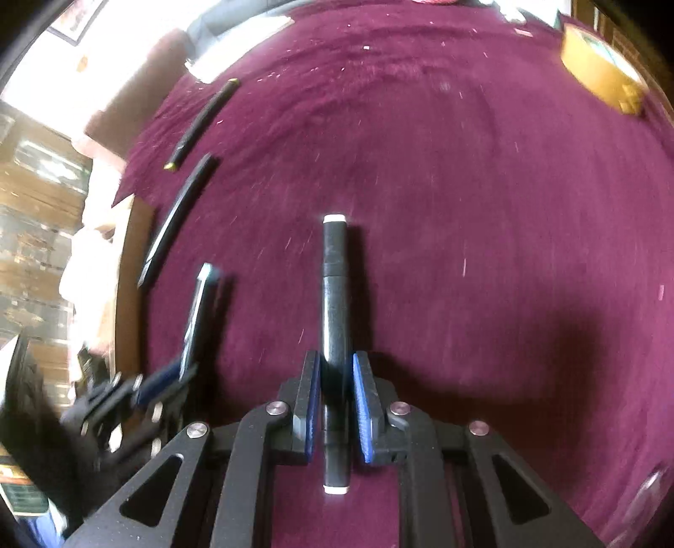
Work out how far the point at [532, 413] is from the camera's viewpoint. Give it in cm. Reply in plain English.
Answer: 9.5 cm from the camera.
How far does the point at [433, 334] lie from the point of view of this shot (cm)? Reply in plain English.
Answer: It's roughly 12.5 cm from the lens.
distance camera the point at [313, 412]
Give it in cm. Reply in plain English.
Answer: 8.0 cm.
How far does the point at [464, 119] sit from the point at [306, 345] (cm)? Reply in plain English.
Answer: About 18.7 cm.
